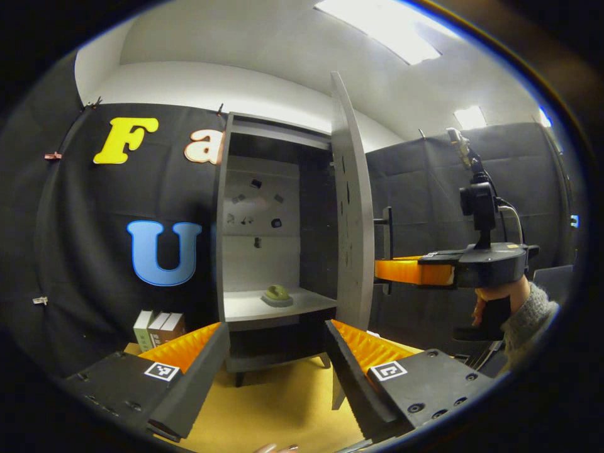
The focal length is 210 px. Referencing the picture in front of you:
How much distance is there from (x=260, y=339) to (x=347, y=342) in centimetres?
63.8

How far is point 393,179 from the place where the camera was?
4.045 ft

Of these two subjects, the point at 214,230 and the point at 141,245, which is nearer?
the point at 214,230

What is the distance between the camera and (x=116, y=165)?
1.850ft

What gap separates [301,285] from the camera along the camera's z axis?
842mm

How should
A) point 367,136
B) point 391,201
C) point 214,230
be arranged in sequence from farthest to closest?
1. point 367,136
2. point 391,201
3. point 214,230

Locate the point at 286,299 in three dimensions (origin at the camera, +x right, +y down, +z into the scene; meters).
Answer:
(-0.043, 0.257, 0.588)

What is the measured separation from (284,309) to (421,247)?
2.983 feet

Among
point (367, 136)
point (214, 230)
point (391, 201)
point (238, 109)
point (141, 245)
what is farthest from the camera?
point (367, 136)

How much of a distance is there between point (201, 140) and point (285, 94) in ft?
3.01

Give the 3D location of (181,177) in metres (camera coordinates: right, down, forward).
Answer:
(-0.534, -0.259, 0.764)

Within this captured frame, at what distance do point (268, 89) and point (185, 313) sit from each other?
5.721ft

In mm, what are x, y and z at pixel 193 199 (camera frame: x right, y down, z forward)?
(-476, -141, 790)

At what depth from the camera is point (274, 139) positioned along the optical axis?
586 mm

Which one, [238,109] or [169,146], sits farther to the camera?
[238,109]

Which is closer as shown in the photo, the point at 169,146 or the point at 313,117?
the point at 169,146

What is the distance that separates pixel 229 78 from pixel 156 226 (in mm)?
1296

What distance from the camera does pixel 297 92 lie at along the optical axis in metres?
1.35

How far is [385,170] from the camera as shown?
1291 millimetres

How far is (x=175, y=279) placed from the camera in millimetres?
698

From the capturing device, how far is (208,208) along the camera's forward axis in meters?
0.83

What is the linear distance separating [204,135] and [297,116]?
0.75 m

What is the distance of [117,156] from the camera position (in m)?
0.56
